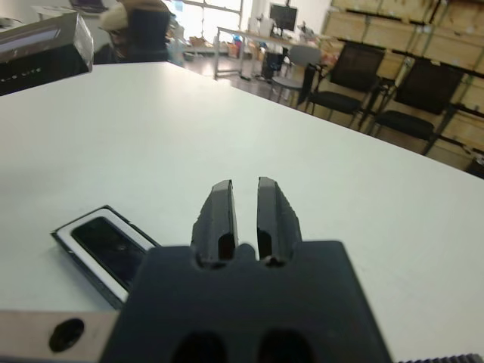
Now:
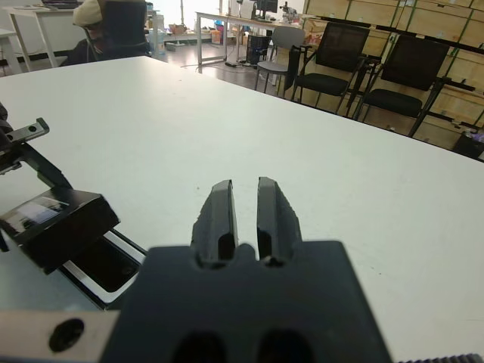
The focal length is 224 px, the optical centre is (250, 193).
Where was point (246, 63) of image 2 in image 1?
[260, 77]
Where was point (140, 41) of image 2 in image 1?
[161, 48]
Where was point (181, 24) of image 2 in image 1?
[201, 37]
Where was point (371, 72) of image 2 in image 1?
[384, 94]
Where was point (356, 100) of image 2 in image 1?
[368, 119]
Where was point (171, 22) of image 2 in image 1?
[191, 35]
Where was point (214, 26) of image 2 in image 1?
[232, 40]
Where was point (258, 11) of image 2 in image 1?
[275, 29]
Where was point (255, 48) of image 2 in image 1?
[271, 63]
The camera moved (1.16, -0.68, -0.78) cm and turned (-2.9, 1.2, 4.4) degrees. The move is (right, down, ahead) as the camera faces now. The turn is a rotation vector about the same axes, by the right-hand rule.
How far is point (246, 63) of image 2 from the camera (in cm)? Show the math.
Match in image 1: (260, 77)
Lens distortion: small
Without the rotation = (260, 77) rotated by (2.9, -1.2, -4.4) degrees = (246, 62)
Disparity in y = 62 − 63 = -1 px, too small to triangulate
Estimated depth ≈ 403.1 cm
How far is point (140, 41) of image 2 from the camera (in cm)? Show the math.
Match in image 1: (161, 48)
Lens distortion: small
Without the rotation = (161, 48) rotated by (2.9, -1.2, -4.4) degrees = (140, 38)
Disparity in y = 38 − 41 = -3 px, too small to triangulate
Estimated depth ≈ 210.9 cm
